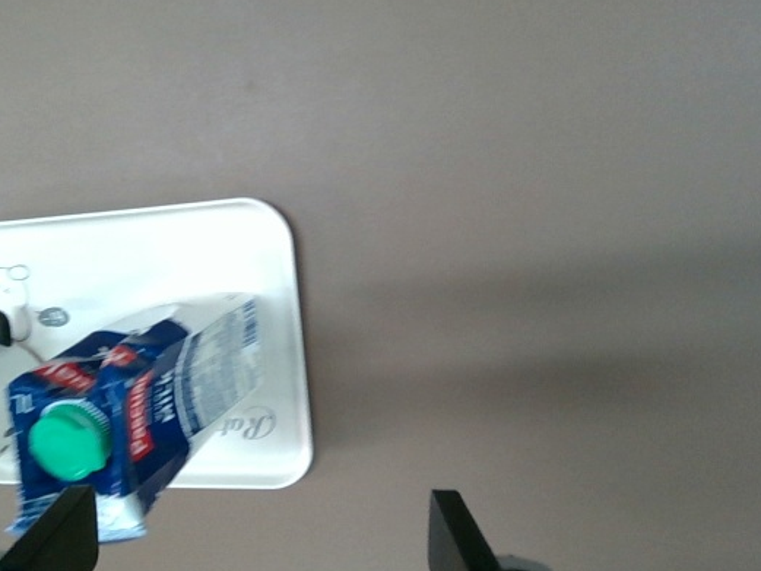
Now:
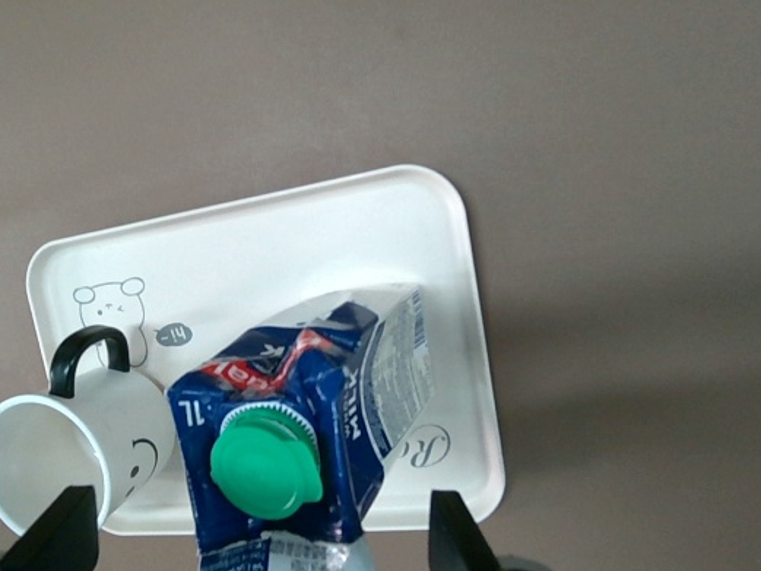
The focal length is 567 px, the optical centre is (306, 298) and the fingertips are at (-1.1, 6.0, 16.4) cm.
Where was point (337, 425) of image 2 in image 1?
[121, 419]
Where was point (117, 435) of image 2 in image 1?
out of view
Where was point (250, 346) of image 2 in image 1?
[88, 348]
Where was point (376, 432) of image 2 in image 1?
[188, 416]
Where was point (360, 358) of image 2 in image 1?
[169, 363]
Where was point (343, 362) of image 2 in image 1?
[134, 374]
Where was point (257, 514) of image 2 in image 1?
[59, 477]
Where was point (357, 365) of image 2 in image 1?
[168, 368]
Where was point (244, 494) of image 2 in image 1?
[50, 463]
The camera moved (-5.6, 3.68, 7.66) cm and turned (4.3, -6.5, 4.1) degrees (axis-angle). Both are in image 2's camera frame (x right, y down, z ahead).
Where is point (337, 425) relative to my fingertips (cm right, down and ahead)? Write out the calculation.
Match in image 1: (121, 419)
Lens distortion: small
Without the rotation = (121, 419) rotated by (-4.3, 6.5, -4.1) degrees = (197, 471)
Parallax in x = 197 - 337 = -140 px
Pixels from centre = 197 - 306 = -109 px
Depth = (focal length × move right - pixels from centre × move ahead) / parallax = (567 × (-5.6) - (-109) × 7.66) / (-140) = (-3175.2 - (-834.94)) / (-140) = -2340.26 / (-140) = 16.7 cm
Right of the camera = (x - centre x) × depth / focal length = (337 - 306) × 16.7 / 567 = 0.9 cm
Down from the camera = (y - centre y) × depth / focal length = (425 - 298) × 16.7 / 567 = 3.7 cm
Offset = (right, down, depth) - fingertips = (0.9, 3.7, 16.7) - (-1.1, 6.0, 16.4) = (2.0, -2.3, 0.3) cm
Would closing now pinch that exact spot? no
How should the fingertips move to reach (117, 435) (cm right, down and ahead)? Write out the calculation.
Match in image 1: out of view, so can't triangulate
Estimated depth ≈ 33.3 cm
Right of the camera = (x - centre x) × depth / focal length = (117 - 306) × 33.3 / 567 = -11.1 cm
Down from the camera = (y - centre y) × depth / focal length = (435 - 298) × 33.3 / 567 = 8.0 cm
Offset = (right, down, depth) - fingertips = (-11.1, 8.0, 33.3) - (-1.1, 6.0, 16.4) = (-10.0, 2.0, 16.9) cm
Would closing now pinch that exact spot? no
